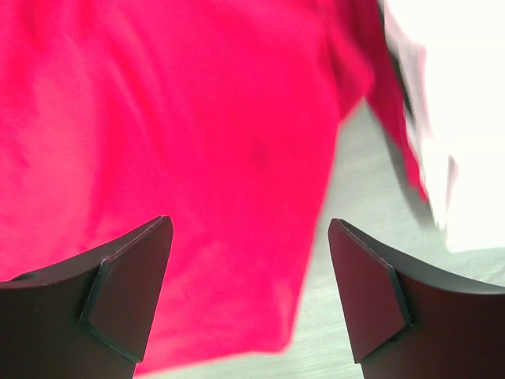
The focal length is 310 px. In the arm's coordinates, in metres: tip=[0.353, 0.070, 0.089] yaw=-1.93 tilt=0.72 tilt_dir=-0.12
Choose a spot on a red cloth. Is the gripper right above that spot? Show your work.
Red cloth: pixel (197, 110)
Spot straight below the gripper: (271, 196)
Gap right in the picture ≈ -0.053 m
Gap up in the picture ≈ 0.059 m
Picture right, in the arm's axes = (cos(yaw), sin(yaw)) = (cos(-1.93), sin(-1.93)) = (-0.352, -0.936)
Picture up, in the arm's axes = (-sin(yaw), cos(yaw)) = (0.936, -0.352)
Move = gap right · picture right + gap up · picture up = -0.053 · (-0.352, -0.936) + 0.059 · (0.936, -0.352) = (0.074, 0.029) m
New position = tip + move = (0.353, 0.070) + (0.074, 0.029) = (0.427, 0.099) m
Distance to move = √(0.074² + 0.029²) = 0.079 m
Lined up (within 0.02 m)? 0.079 ≥ 0.02, so no
